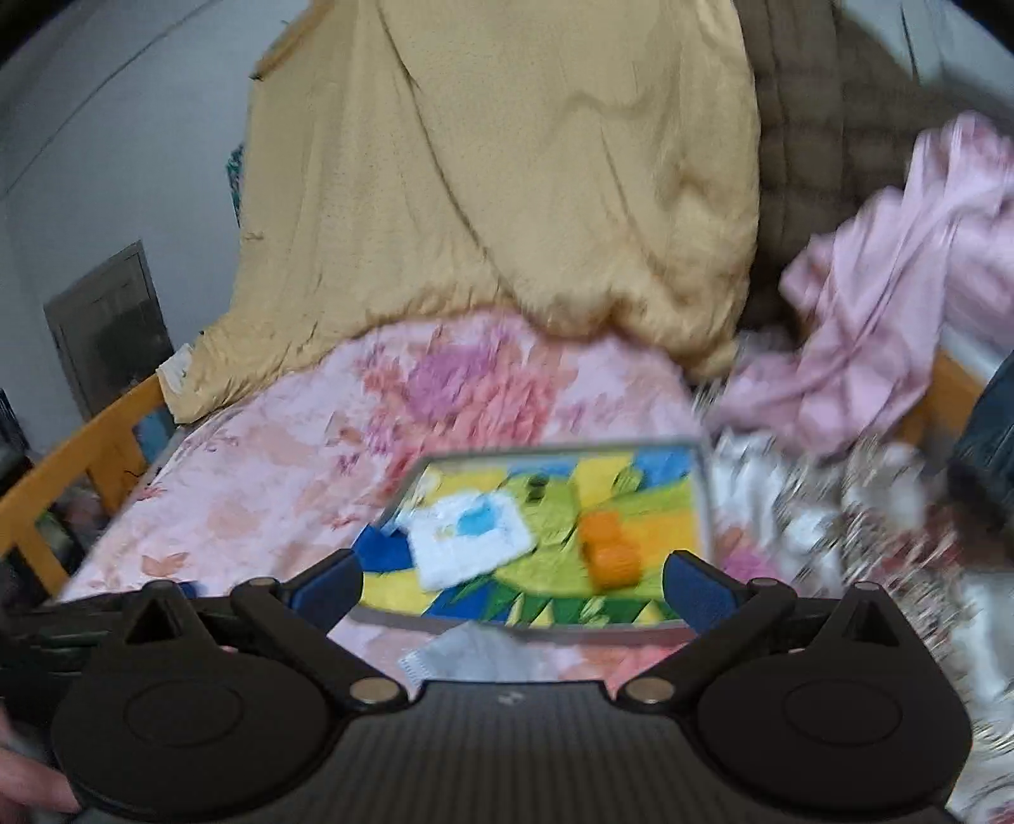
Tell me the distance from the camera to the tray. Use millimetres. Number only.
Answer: 391
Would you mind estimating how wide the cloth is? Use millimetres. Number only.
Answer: 123
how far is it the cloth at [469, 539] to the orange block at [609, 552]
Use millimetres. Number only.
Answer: 152
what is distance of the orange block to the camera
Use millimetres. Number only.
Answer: 393
